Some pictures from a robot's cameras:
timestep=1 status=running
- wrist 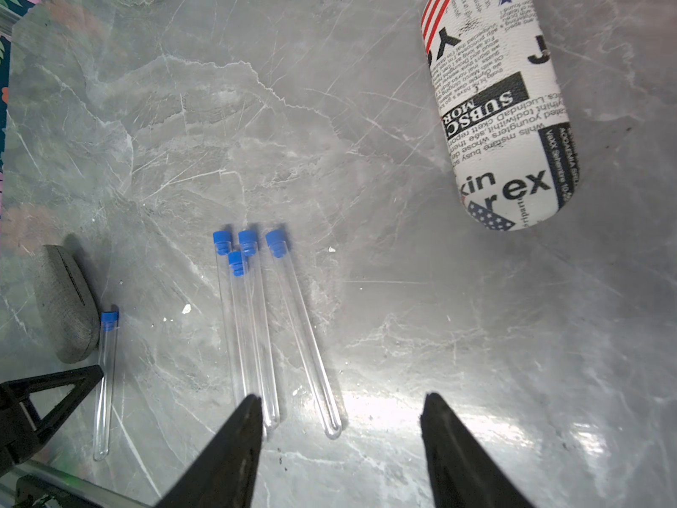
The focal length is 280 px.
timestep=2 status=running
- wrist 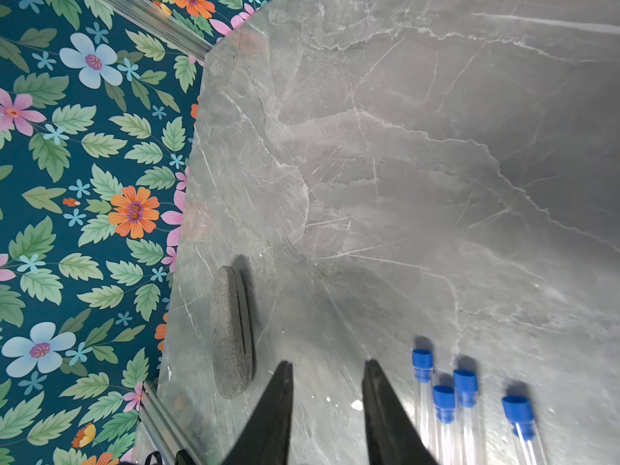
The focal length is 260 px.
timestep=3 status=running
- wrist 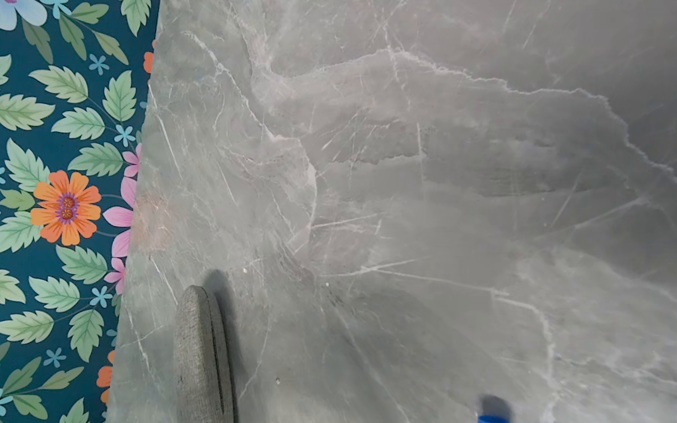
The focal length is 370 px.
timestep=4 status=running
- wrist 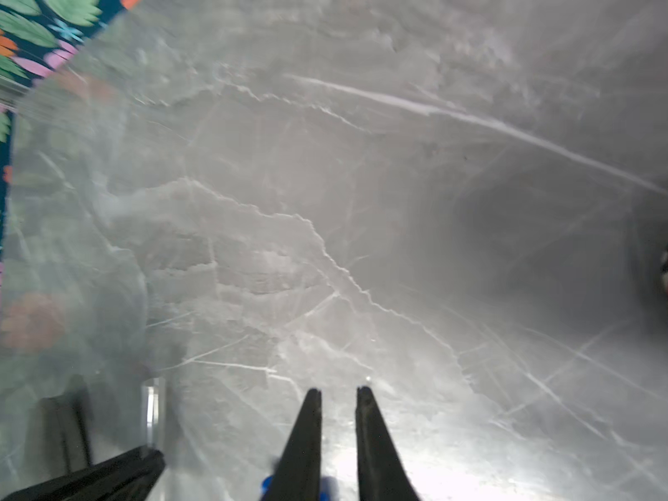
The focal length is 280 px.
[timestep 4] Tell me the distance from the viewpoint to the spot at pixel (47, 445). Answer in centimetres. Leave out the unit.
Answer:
27.1
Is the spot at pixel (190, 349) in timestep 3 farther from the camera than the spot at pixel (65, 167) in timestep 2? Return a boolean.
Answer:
false
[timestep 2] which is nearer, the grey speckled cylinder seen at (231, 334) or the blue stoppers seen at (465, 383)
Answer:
blue stoppers
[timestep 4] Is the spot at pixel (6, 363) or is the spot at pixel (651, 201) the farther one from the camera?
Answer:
spot at pixel (6, 363)
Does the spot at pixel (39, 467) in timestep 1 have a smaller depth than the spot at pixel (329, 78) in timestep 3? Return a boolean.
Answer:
false
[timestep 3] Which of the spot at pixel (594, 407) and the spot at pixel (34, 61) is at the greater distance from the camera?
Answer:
spot at pixel (34, 61)
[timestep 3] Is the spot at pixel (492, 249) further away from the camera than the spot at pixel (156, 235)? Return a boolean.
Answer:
false
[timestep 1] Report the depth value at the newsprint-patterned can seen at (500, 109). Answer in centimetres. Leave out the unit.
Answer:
15.5
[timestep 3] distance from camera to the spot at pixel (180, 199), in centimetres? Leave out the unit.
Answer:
46.3
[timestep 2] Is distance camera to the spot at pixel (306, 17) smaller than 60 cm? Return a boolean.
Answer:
true
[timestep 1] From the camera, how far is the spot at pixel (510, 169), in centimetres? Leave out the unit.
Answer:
15.3
